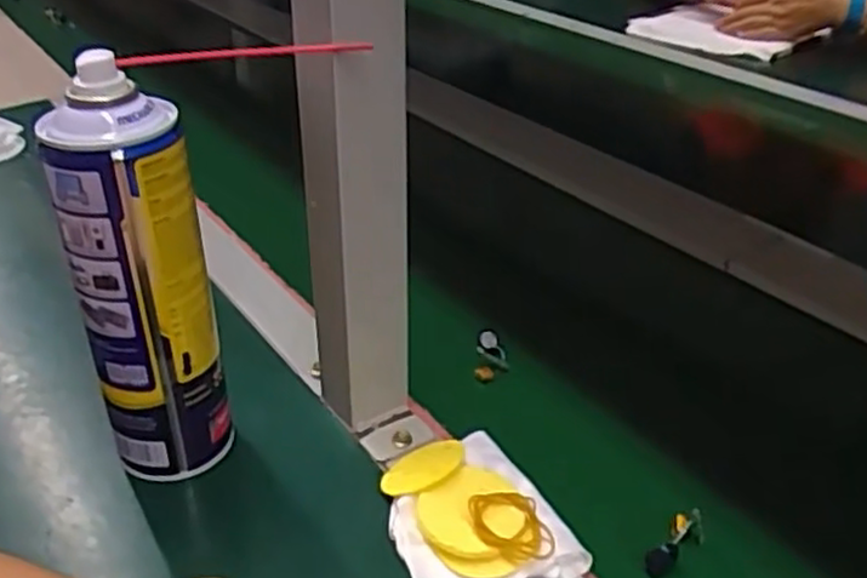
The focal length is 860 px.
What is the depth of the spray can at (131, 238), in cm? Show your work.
Edge pixels: (88, 47), (194, 476)
Real span ~ 22.5 cm
Span in pixels = sqrt((194 - 88)**2 + (476 - 47)**2) = 442 px
Depth = focal length * real span / span in pixels = 860 * 22.5 / 442 = 43.8 cm
